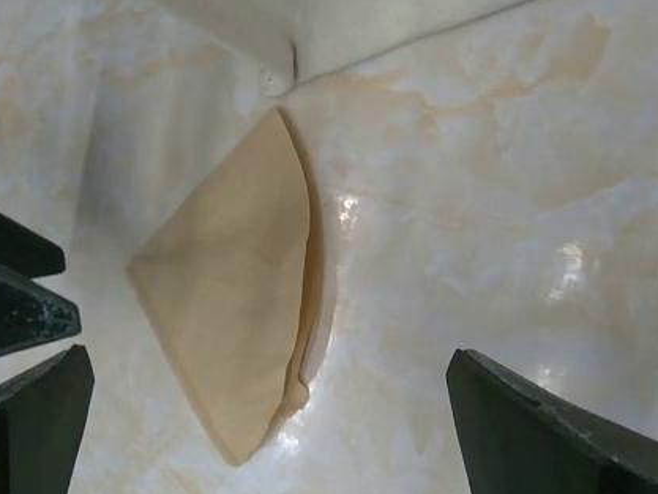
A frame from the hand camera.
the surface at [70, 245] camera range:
0.330 m
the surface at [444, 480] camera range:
0.220 m
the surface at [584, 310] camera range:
0.199 m
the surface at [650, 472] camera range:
0.079 m
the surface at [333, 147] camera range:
0.248 m
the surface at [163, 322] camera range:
0.291 m
